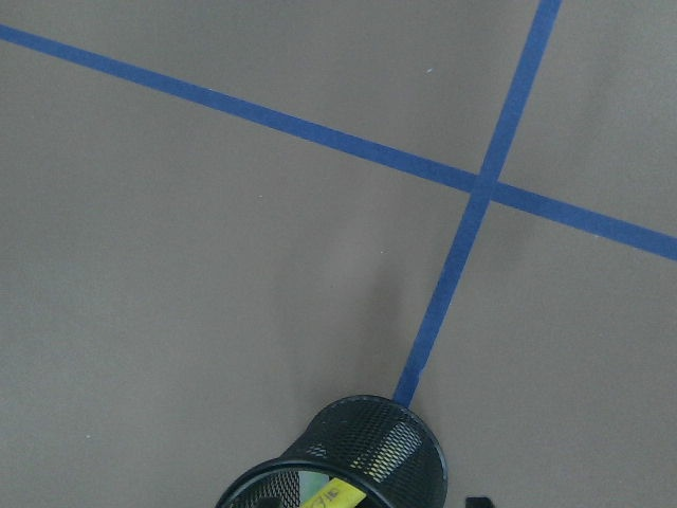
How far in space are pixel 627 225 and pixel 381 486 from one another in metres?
0.166

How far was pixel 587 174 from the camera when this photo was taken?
239mm

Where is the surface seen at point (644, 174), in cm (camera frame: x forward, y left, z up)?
(23.2, -14.5, 3.9)

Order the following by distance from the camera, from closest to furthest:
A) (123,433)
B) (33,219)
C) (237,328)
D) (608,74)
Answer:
(608,74), (237,328), (123,433), (33,219)

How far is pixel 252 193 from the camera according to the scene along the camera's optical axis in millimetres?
292

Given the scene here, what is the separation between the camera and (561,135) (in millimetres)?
242

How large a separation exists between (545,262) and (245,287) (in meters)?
0.167

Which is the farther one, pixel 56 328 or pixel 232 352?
pixel 56 328

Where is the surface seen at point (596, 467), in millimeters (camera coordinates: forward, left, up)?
(240, -126, -103)

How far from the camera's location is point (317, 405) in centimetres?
28.2

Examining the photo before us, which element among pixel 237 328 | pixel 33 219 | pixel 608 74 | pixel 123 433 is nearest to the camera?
pixel 608 74

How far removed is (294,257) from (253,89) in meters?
0.103

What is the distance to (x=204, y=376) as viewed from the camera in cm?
30.3

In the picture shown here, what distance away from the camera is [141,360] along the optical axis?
317 mm

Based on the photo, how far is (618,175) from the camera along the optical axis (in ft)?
0.772

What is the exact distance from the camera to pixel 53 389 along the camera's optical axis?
0.338 m

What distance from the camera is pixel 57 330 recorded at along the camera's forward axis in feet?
1.105

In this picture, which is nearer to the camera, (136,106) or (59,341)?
(136,106)

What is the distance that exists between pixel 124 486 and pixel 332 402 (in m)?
0.159

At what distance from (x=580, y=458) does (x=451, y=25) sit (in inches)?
9.04

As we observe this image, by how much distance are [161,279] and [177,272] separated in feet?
0.042

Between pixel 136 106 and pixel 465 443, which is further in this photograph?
pixel 136 106

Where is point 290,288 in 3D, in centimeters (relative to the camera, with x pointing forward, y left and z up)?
(28.6, 2.8, -1.9)
